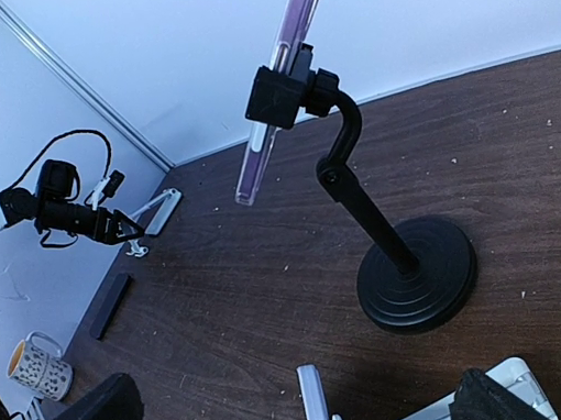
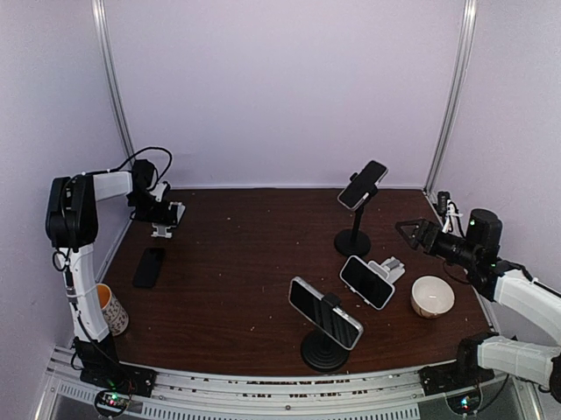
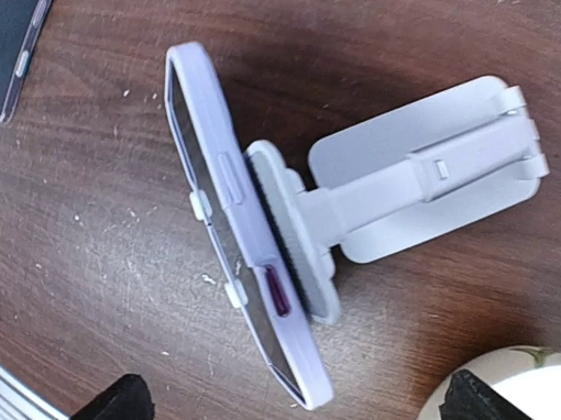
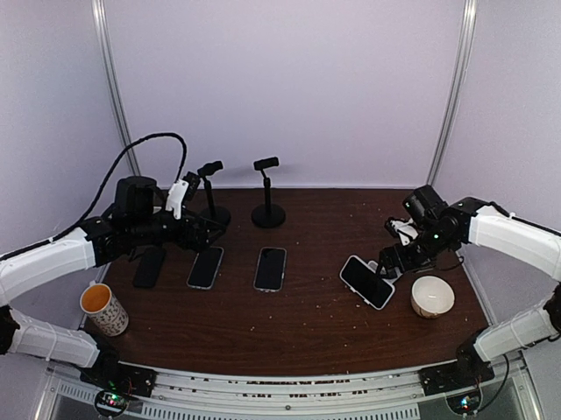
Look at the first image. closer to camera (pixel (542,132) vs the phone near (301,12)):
phone near (301,12)
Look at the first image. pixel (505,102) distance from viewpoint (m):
0.359
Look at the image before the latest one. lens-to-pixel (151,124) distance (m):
0.209
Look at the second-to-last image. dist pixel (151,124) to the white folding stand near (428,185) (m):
0.158
